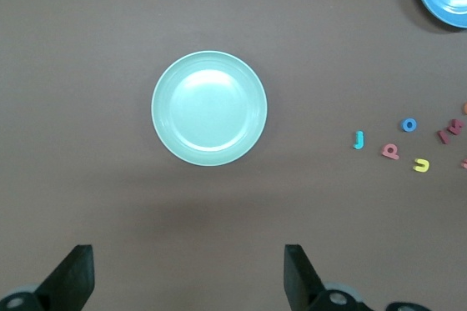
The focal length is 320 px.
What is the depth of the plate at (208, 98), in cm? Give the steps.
Actual size ≈ 19.6 cm
Opposite edges: (209, 51), (209, 165)
Size in the image = 165 - 51 = 114 px
Distance from the camera = focal length × actual size / size in the image = 320 × 19.6 / 114 = 55.0 cm
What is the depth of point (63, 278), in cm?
11.9
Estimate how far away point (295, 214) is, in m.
0.604
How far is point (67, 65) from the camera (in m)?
0.562
